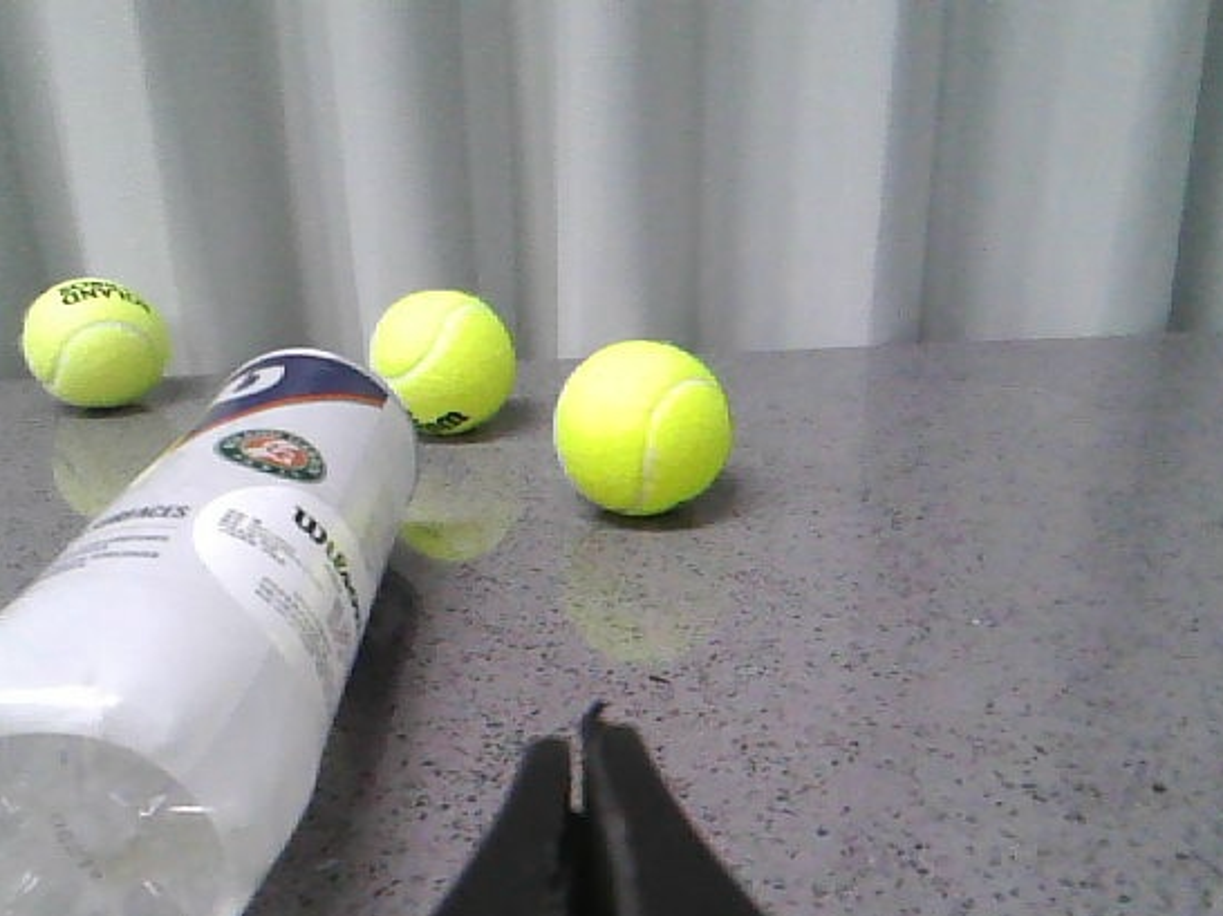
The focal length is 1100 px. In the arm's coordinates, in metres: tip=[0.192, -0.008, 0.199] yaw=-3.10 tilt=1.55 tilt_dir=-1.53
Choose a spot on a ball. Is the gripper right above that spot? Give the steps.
Ball: at (643, 435)
Where the gripper would land: below the picture
Gap right in the picture: about 0.019 m
Gap up in the picture: about 0.274 m
Picture right, in the arm's axes = (cos(yaw), sin(yaw)) = (cos(-3.10), sin(-3.10)) = (-0.999, -0.042)
Picture up, in the arm's axes = (-sin(yaw), cos(yaw)) = (0.042, -0.999)
Move = gap right * picture right + gap up * picture up = 0.019 * (-0.999, -0.042) + 0.274 * (0.042, -0.999) = (-0.007, -0.275) m
Target = tip + move = (0.192, -0.008) + (-0.007, -0.275) = (0.185, -0.283) m
Length of the move = sqrt((-0.007)^2 + (-0.275)^2) = 0.275 m
Lined up (within 0.02 m)? 0.275 >= 0.02, so no
